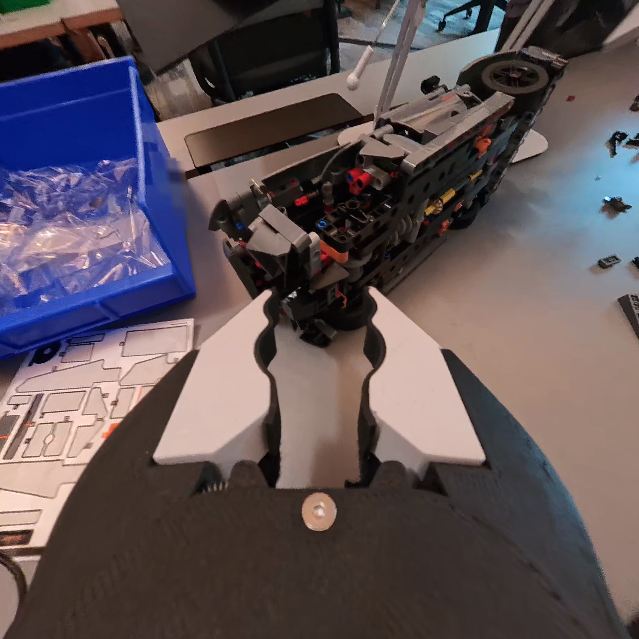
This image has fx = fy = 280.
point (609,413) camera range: 7 in.
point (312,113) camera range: 17 in.
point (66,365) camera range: 9 in.
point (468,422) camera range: 3 in.
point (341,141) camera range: 15 in.
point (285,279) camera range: 6 in.
